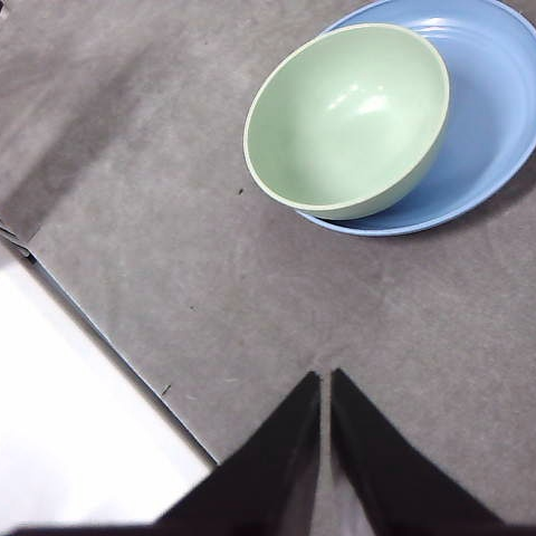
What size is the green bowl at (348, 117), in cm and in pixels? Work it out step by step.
Physical size ~ 13.5 cm
Edge pixels: (309, 213), (385, 23)
Apparent size = sqrt((385 - 309)**2 + (213 - 23)**2) = 205 px
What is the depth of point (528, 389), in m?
0.272
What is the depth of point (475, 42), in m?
0.363
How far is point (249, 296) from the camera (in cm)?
35.9
